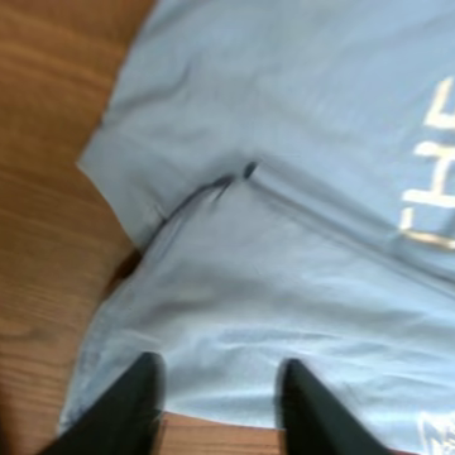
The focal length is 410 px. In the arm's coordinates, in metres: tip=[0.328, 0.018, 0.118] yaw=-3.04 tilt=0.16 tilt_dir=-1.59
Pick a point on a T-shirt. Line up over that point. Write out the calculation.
T-shirt: pixel (400, 258)
Going straight down, the gripper lands at: (216, 221)
Gap right in the picture ≈ 0.100 m
Gap up in the picture ≈ -0.020 m
Picture right, in the arm's axes = (cos(yaw), sin(yaw)) = (cos(-3.04), sin(-3.04)) = (-0.995, -0.101)
Picture up, in the arm's axes = (-sin(yaw), cos(yaw)) = (0.101, -0.995)
Move = gap right × picture right + gap up × picture up = 0.100 × (-0.995, -0.101) + (-0.020) × (0.101, -0.995) = (-0.102, 0.010) m
New position = tip + move = (0.328, 0.018) + (-0.102, 0.010) = (0.226, 0.028) m
Length of the move = √((-0.102)² + 0.010²) = 0.102 m
Already lined up (within 0.02 m)? 0.102 ≥ 0.02, so no
